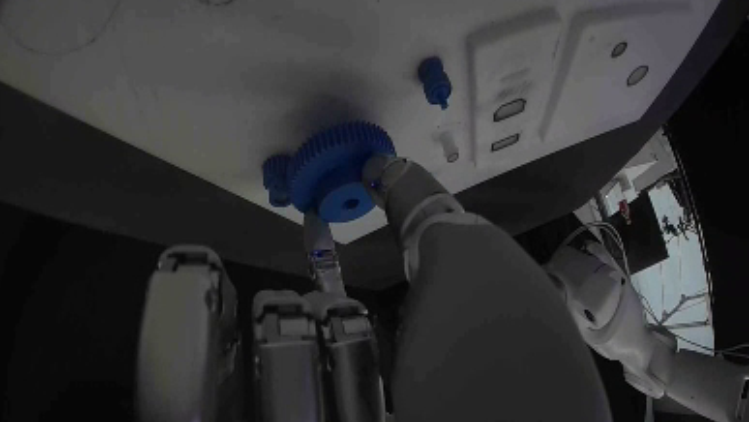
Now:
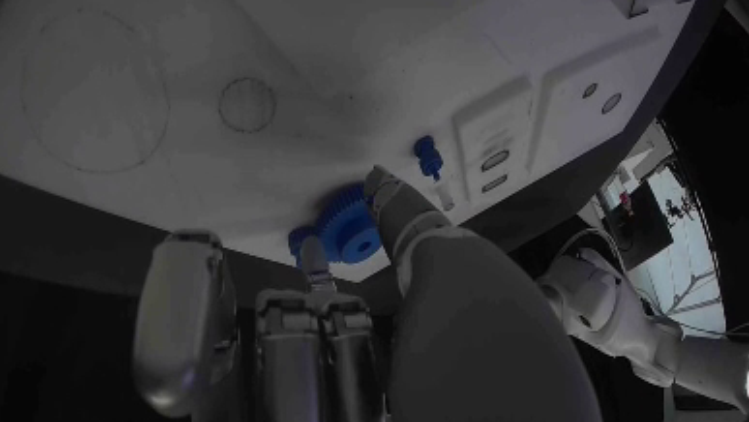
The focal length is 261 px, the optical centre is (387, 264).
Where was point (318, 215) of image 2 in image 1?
[299, 145]
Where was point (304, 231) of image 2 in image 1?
[281, 161]
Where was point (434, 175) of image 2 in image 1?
[441, 104]
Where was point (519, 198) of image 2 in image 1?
[527, 173]
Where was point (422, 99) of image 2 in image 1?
[433, 1]
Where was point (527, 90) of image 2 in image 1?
[555, 22]
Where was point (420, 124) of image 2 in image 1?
[429, 37]
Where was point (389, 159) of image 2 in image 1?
[389, 76]
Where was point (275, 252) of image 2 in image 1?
[247, 186]
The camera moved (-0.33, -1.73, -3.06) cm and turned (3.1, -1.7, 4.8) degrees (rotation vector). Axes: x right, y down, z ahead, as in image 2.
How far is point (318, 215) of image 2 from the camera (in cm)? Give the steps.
Match in image 1: (299, 145)
Lens distortion: too large to triangulate
Depth by eye ~ 17.1 cm
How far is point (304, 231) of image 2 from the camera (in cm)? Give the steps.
Match in image 1: (281, 161)
Lens distortion: too large to triangulate
Depth by eye ~ 17.3 cm
